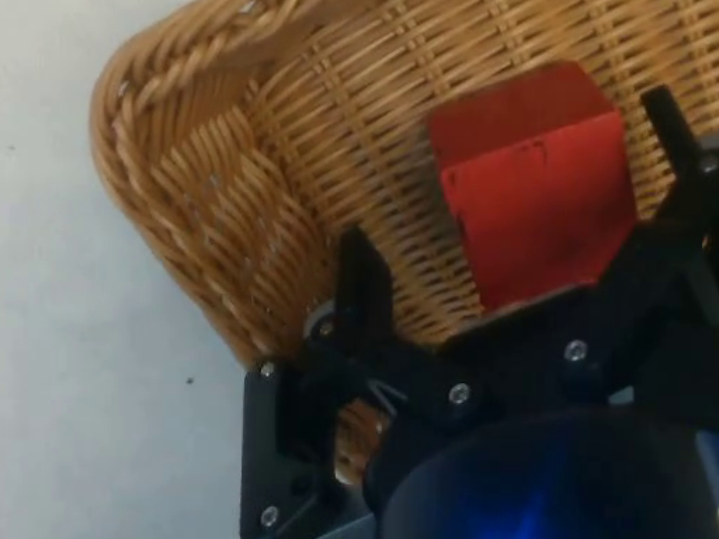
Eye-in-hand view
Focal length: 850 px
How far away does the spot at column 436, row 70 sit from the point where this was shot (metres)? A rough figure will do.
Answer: It's 0.27 m away.
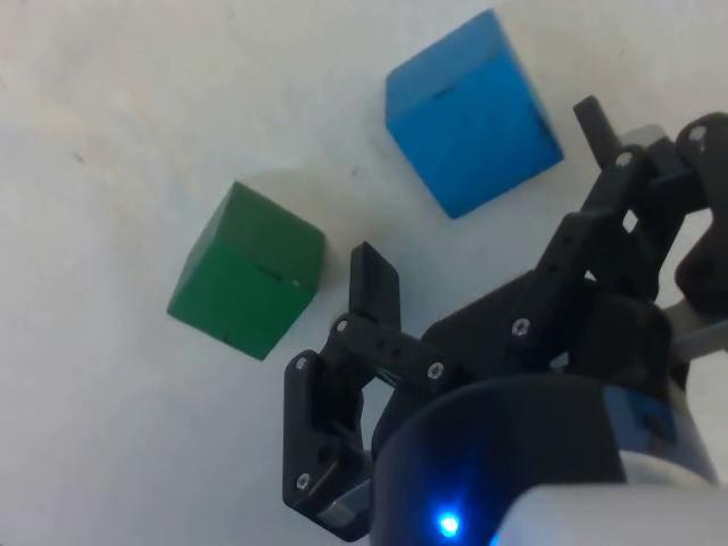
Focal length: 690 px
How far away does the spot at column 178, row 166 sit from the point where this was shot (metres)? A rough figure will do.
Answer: It's 0.32 m away.
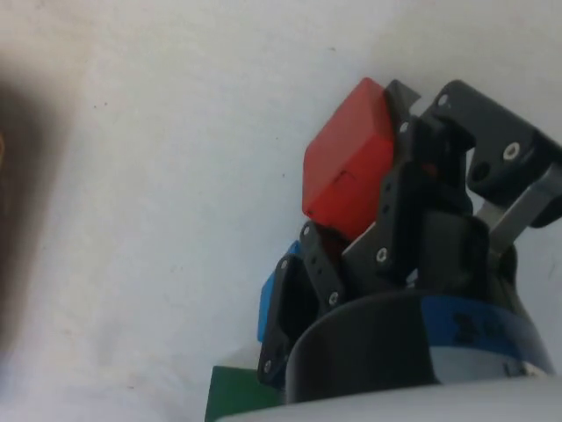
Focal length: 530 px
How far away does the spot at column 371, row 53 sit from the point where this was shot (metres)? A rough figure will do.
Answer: It's 0.28 m away.
